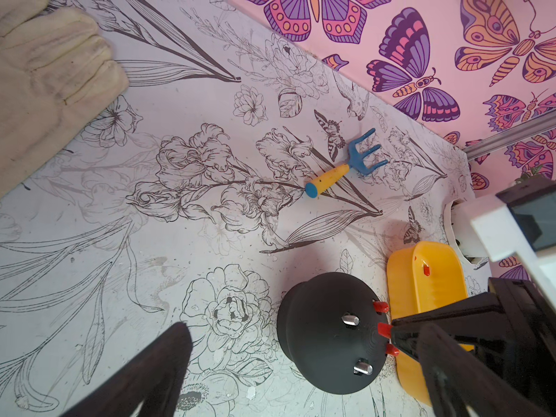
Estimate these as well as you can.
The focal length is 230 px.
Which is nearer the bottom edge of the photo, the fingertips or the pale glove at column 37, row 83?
the fingertips

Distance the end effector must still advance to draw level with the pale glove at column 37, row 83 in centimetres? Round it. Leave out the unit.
19

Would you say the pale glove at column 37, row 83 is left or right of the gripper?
left

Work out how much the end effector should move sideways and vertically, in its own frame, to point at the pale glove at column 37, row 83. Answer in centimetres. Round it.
left by 26 / up by 8

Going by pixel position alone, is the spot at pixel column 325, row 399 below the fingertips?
yes

